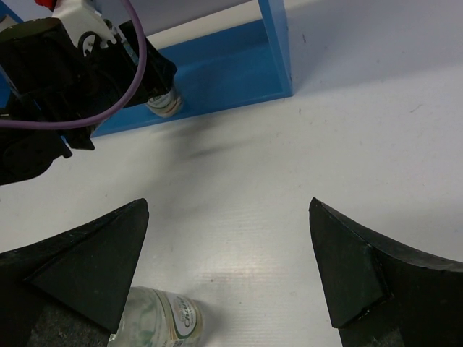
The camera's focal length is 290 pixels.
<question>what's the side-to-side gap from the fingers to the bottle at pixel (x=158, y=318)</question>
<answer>Left: 6.5 centimeters.</answer>
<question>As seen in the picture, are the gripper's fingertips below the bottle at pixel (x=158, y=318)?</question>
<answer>No.</answer>
